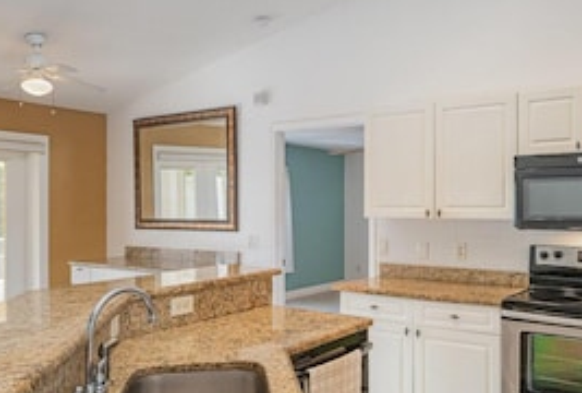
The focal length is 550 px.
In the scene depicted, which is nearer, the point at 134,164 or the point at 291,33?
the point at 291,33

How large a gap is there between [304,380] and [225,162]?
302 cm

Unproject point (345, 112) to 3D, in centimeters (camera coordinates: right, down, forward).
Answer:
(43, -61, 402)

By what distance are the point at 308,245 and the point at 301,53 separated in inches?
158

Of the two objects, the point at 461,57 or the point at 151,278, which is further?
the point at 461,57

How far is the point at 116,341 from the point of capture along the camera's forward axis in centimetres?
200

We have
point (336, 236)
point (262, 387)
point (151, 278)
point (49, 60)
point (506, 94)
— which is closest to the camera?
point (262, 387)

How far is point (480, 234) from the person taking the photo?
3436mm

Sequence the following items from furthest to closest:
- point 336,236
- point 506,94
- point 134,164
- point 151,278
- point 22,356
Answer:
1. point 336,236
2. point 134,164
3. point 506,94
4. point 151,278
5. point 22,356

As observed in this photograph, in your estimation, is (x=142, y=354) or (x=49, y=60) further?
(x=49, y=60)

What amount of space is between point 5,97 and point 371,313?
3.76 meters

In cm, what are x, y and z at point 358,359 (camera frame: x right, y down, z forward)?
(29, 67, 223)

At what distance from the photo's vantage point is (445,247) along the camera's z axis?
3.60 metres

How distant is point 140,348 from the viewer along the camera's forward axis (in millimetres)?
1973

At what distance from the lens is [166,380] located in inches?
68.7

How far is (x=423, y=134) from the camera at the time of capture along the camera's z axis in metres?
3.36

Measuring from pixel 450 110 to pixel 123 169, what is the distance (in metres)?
3.57

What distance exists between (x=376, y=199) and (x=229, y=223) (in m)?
1.57

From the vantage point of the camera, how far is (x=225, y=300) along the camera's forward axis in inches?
97.7

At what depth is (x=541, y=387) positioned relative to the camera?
271 cm

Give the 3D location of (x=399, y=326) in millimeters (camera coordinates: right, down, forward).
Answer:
(670, 775, 3227)

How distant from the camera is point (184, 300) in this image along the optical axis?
2295 millimetres

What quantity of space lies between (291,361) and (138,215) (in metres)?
3.95
